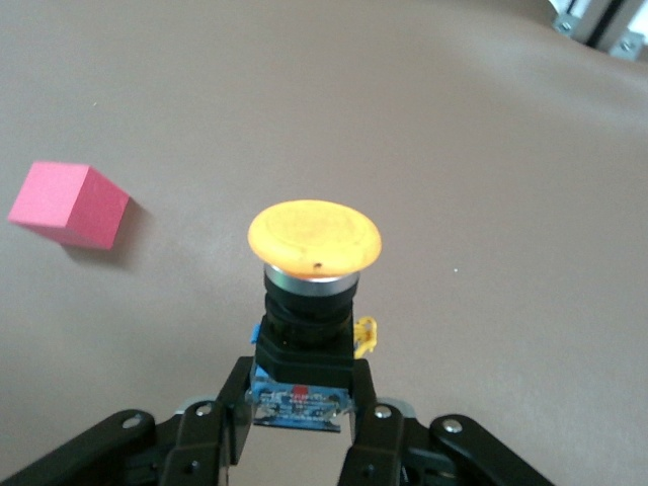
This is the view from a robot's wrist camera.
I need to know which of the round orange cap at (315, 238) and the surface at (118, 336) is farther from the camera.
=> surface at (118, 336)
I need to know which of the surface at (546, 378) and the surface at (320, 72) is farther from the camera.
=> surface at (320, 72)
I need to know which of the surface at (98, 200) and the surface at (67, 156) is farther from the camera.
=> surface at (67, 156)
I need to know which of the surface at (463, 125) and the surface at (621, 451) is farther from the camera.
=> surface at (463, 125)
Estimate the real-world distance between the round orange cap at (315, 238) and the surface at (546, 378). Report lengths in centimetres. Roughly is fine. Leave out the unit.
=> 26
